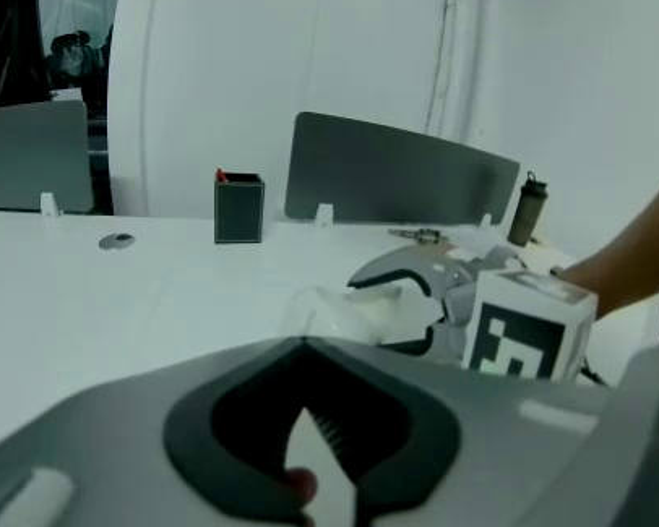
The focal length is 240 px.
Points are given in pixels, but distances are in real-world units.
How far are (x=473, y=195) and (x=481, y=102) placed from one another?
457mm

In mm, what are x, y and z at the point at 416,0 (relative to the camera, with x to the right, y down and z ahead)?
(346, -876, 537)

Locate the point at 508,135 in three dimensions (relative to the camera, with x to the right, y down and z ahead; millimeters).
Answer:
(759, -484, 820)

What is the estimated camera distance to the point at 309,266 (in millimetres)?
411

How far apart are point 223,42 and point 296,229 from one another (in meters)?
0.536

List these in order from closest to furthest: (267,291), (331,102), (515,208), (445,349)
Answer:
1. (445,349)
2. (267,291)
3. (331,102)
4. (515,208)

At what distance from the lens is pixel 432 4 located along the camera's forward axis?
560 mm

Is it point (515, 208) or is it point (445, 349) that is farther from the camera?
point (515, 208)

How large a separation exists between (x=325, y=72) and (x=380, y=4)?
0.322m

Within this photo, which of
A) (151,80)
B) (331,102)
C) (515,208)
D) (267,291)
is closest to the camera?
(267,291)

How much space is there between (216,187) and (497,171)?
787 millimetres

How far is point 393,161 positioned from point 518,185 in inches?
24.43

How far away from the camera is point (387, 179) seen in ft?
1.808

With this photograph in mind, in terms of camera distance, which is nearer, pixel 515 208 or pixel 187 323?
pixel 187 323

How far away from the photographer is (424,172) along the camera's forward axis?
57.5cm

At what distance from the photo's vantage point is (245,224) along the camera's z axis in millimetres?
409

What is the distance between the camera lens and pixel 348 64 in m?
0.590

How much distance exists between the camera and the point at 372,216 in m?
0.595

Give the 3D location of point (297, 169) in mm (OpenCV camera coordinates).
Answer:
(-62, -191, 469)

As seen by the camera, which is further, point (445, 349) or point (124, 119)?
point (124, 119)

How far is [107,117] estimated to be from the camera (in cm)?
39.4

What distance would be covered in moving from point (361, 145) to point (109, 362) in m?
0.547

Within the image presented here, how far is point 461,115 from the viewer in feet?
2.749
